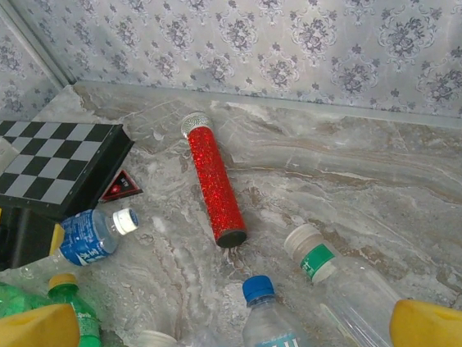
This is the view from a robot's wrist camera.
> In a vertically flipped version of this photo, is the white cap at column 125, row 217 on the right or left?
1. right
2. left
2
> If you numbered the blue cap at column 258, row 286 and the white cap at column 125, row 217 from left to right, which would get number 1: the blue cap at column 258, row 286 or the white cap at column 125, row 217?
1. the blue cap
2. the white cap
2
